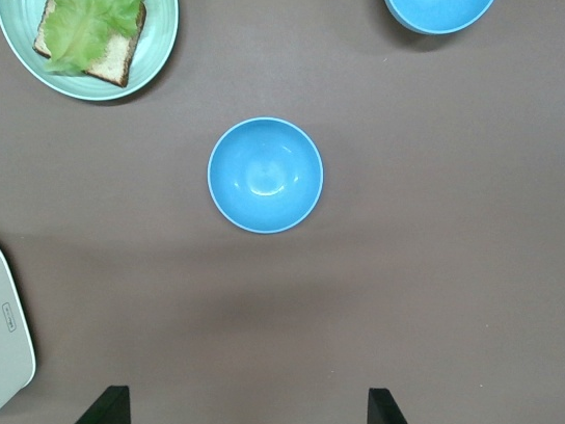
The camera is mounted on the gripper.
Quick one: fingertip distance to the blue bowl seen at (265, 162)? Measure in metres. 0.374
